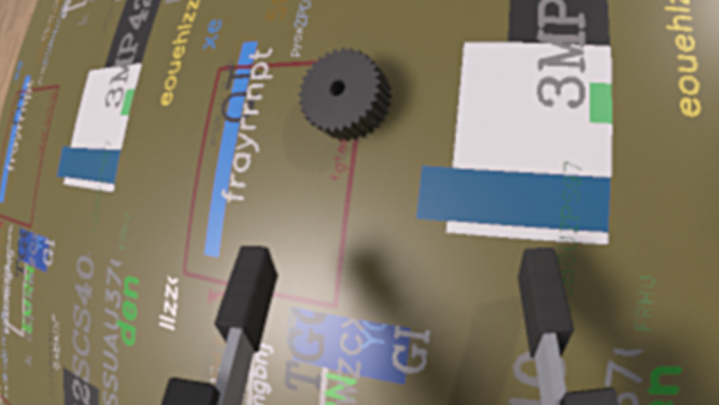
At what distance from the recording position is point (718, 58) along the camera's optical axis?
5.18 inches

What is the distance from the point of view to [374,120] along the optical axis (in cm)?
17.5

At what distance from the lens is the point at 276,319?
0.613ft

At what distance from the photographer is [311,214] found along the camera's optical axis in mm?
187

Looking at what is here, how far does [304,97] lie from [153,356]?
14.9 centimetres

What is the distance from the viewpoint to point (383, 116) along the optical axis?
7.03 inches

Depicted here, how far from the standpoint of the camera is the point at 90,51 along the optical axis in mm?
271

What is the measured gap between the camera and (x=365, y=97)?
0.549 ft

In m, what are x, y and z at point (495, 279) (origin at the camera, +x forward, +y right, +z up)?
(0.156, 0.047, -0.027)

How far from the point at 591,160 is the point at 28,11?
280.8 cm

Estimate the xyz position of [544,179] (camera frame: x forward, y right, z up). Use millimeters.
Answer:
(154, 65, 8)

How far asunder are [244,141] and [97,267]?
122 mm

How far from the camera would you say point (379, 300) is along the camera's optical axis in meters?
0.17

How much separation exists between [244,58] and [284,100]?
0.04m
